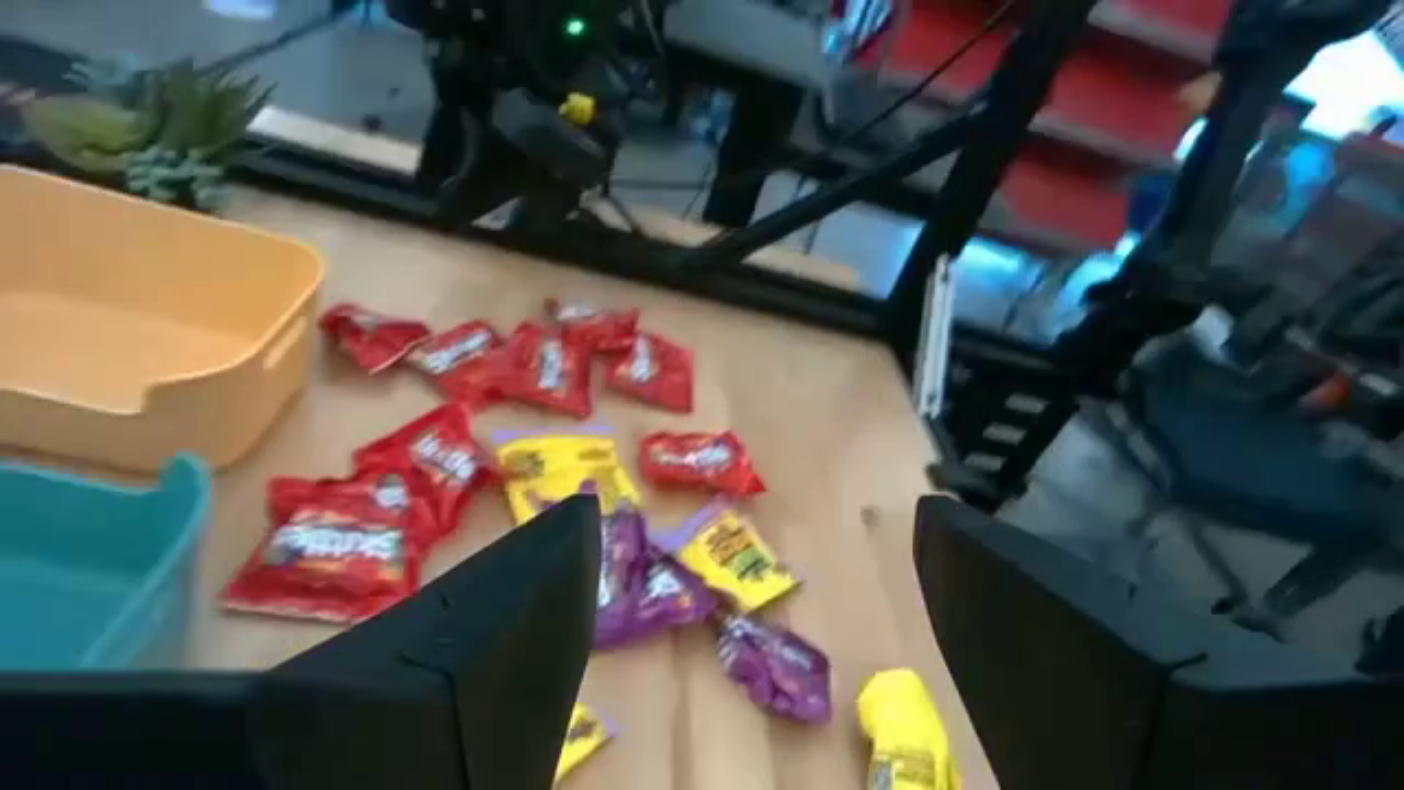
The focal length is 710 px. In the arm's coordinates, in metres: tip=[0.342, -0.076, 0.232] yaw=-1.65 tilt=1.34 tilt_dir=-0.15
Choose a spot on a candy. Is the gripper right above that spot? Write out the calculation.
Candy: at (685, 459)
Spot straight below the gripper: below the picture
Offset right in the picture ~ 0.037 m
Offset up in the picture ~ 0.292 m
Picture right, in the arm's axes = (cos(yaw), sin(yaw)) = (cos(-1.65), sin(-1.65)) = (-0.079, -0.997)
Picture up, in the arm's axes = (-sin(yaw), cos(yaw)) = (0.997, -0.079)
Move = offset right * picture right + offset up * picture up = 0.037 * (-0.079, -0.997) + 0.292 * (0.997, -0.079) = (0.288, -0.060) m
New position = tip + move = (0.342, -0.076) + (0.288, -0.060) = (0.630, -0.136) m
Length of the move = sqrt(0.288**2 + (-0.060)**2) = 0.294 m
Lined up (within 0.02 m)? 0.294 >= 0.02, so no
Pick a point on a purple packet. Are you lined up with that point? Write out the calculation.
Purple packet: at (773, 661)
Spot straight below the gripper: below the picture
Offset right in the picture ~ 0.089 m
Offset up in the picture ~ 0.150 m
Picture right, in the arm's axes = (cos(yaw), sin(yaw)) = (cos(-1.65), sin(-1.65)) = (-0.079, -0.997)
Picture up, in the arm's axes = (-sin(yaw), cos(yaw)) = (0.997, -0.079)
Move = offset right * picture right + offset up * picture up = 0.089 * (-0.079, -0.997) + 0.150 * (0.997, -0.079) = (0.143, -0.101) m
New position = tip + move = (0.342, -0.076) + (0.143, -0.101) = (0.485, -0.177) m
Length of the move = sqrt(0.143**2 + (-0.101)**2) = 0.175 m
Lined up (within 0.02 m)? 0.175 >= 0.02, so no
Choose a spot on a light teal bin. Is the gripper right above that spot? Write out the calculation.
Light teal bin: at (99, 538)
Spot straight below the gripper: below the picture
Offset right in the picture ~ -0.216 m
Offset up in the picture ~ 0.134 m
Picture right, in the arm's axes = (cos(yaw), sin(yaw)) = (cos(-1.65), sin(-1.65)) = (-0.079, -0.997)
Picture up, in the arm's axes = (-sin(yaw), cos(yaw)) = (0.997, -0.079)
Move = offset right * picture right + offset up * picture up = -0.216 * (-0.079, -0.997) + 0.134 * (0.997, -0.079) = (0.151, 0.205) m
New position = tip + move = (0.342, -0.076) + (0.151, 0.205) = (0.493, 0.129) m
Length of the move = sqrt(0.151**2 + 0.205**2) = 0.255 m
Lined up (within 0.02 m)? 0.255 >= 0.02, so no
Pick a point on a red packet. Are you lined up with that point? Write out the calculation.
Red packet: at (374, 336)
Spot straight below the gripper: below the picture
Offset right in the picture ~ -0.180 m
Offset up in the picture ~ 0.332 m
Picture right, in the arm's axes = (cos(yaw), sin(yaw)) = (cos(-1.65), sin(-1.65)) = (-0.079, -0.997)
Picture up, in the arm's axes = (-sin(yaw), cos(yaw)) = (0.997, -0.079)
Move = offset right * picture right + offset up * picture up = -0.180 * (-0.079, -0.997) + 0.332 * (0.997, -0.079) = (0.345, 0.153) m
New position = tip + move = (0.342, -0.076) + (0.345, 0.153) = (0.687, 0.077) m
Length of the move = sqrt(0.345**2 + 0.153**2) = 0.377 m
Lined up (within 0.02 m)? 0.377 >= 0.02, so no
